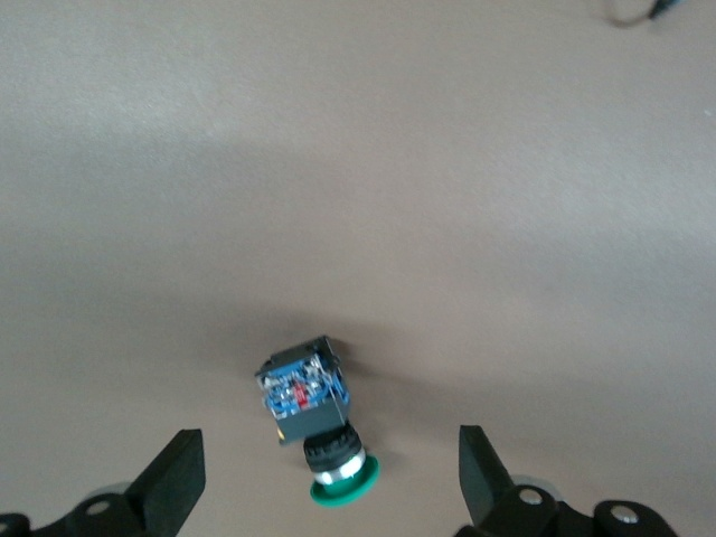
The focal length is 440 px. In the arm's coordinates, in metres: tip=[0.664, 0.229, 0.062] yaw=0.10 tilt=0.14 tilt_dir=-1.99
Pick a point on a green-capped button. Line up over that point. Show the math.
Green-capped button: pixel (316, 410)
Spot straight below the gripper: (351, 361)
Offset right in the image ≈ -0.015 m
Offset up in the image ≈ -0.013 m
Image right, in the arm's axes = (cos(yaw), sin(yaw)) = (cos(0.10), sin(0.10)) = (0.995, 0.100)
Image up, in the arm's axes = (-sin(yaw), cos(yaw)) = (-0.100, 0.995)
Move = offset right × image right + offset up × image up = -0.015 × (0.995, 0.100) + (-0.013) × (-0.100, 0.995) = (-0.014, -0.014) m
New position = tip + move = (0.664, 0.229) + (-0.014, -0.014) = (0.650, 0.215) m
Length of the move = √((-0.014)² + (-0.014)²) = 0.01980 m
Lined up to begin with (within 0.02 m)? 0.01980 < 0.02, so yes
